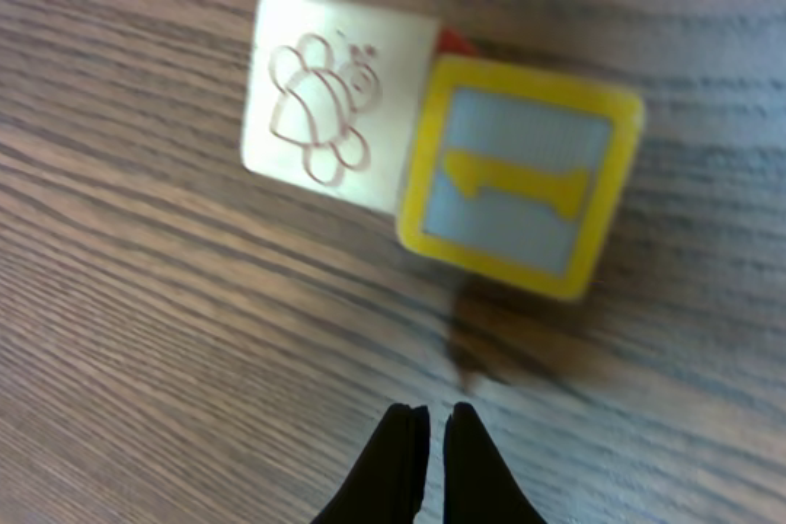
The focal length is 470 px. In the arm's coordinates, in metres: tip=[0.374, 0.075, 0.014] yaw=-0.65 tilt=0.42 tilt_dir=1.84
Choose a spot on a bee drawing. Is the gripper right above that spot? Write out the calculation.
Bee drawing: at (322, 108)
Where the gripper would land: (442, 388)
Offset right in the picture ≈ -0.012 m
Offset up in the picture ≈ 0.062 m
Picture right, in the arm's axes = (cos(yaw), sin(yaw)) = (cos(-0.65), sin(-0.65)) = (0.796, -0.605)
Picture up, in the arm's axes = (-sin(yaw), cos(yaw)) = (0.605, 0.796)
Move = offset right × picture right + offset up × picture up = -0.012 × (0.796, -0.605) + 0.062 × (0.605, 0.796) = (0.028, 0.057) m
New position = tip + move = (0.374, 0.075) + (0.028, 0.057) = (0.402, 0.132) m
Distance to move = √(0.028² + 0.057²) = 0.064 m
Lined up (within 0.02 m)? 0.064 ≥ 0.02, so no
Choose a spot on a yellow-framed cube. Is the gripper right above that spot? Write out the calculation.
Yellow-framed cube: at (518, 178)
Where the gripper would land: (442, 388)
Offset right in the picture ≈ 0.020 m
Offset up in the picture ≈ 0.052 m
Picture right, in the arm's axes = (cos(yaw), sin(yaw)) = (cos(-0.65), sin(-0.65)) = (0.796, -0.605)
Picture up, in the arm's axes = (-sin(yaw), cos(yaw)) = (0.605, 0.796)
Move = offset right × picture right + offset up × picture up = 0.020 × (0.796, -0.605) + 0.052 × (0.605, 0.796) = (0.047, 0.029) m
New position = tip + move = (0.374, 0.075) + (0.047, 0.029) = (0.421, 0.104) m
Distance to move = √(0.047² + 0.029²) = 0.055 m
Lined up (within 0.02 m)? 0.055 ≥ 0.02, so no
